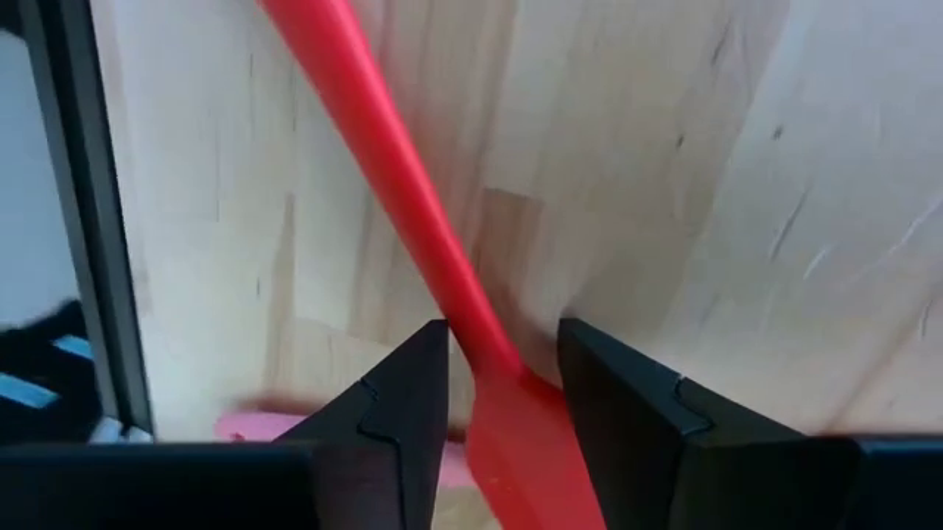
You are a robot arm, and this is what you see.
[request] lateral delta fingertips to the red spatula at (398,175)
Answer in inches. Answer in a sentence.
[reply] That's 1 in to the left.
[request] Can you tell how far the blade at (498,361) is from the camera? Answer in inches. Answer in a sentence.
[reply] It's about 4 in away.
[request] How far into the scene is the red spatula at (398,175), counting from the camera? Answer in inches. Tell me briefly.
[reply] Estimated at 3 in.
